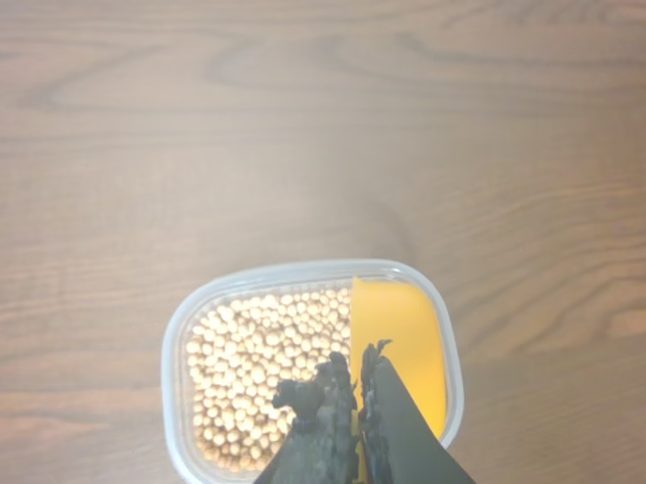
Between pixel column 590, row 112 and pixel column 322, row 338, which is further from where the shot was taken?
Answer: Pixel column 590, row 112 is the more distant one.
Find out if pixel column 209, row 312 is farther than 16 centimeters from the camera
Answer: yes
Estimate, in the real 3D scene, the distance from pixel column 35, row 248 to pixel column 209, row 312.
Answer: I get 15.3 centimeters.
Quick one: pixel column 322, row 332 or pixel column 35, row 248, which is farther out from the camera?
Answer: Pixel column 35, row 248.
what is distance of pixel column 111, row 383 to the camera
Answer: The depth is 29.6 centimeters.
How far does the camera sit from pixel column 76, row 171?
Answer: Maybe 33.1 centimeters.
